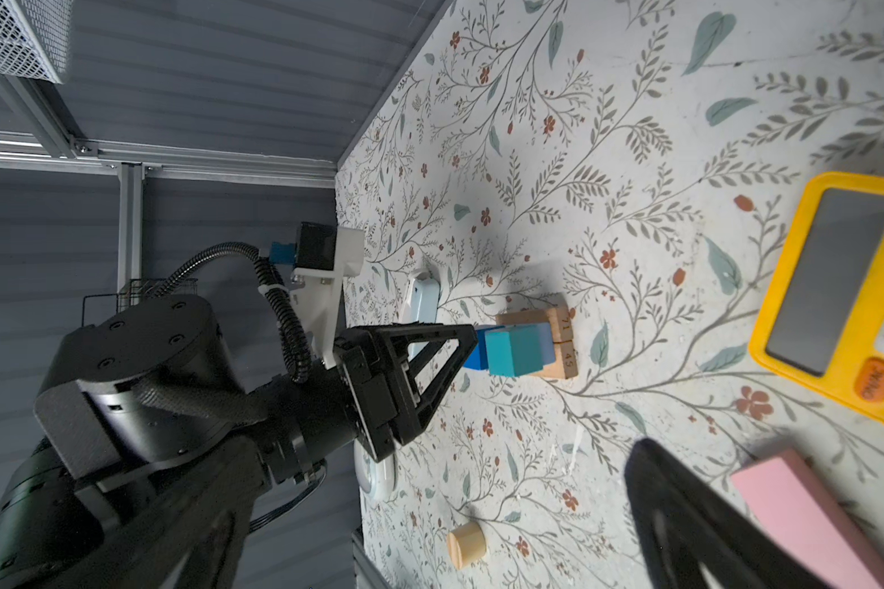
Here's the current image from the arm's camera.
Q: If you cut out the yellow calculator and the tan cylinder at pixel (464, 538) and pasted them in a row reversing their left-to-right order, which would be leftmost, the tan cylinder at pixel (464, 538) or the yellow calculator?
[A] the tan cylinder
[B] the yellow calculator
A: [B]
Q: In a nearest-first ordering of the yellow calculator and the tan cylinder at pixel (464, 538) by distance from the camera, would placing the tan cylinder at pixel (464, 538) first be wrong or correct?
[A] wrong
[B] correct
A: [A]
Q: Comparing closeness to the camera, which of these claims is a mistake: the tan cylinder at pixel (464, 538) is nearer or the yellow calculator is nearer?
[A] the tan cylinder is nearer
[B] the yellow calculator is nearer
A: [A]
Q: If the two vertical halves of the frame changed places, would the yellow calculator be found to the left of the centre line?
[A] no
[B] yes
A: [B]
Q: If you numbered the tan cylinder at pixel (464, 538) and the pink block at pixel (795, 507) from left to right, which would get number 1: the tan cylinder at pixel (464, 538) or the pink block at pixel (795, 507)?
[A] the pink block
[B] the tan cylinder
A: [B]
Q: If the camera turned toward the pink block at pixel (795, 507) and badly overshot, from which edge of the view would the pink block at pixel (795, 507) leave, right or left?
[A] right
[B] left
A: [B]
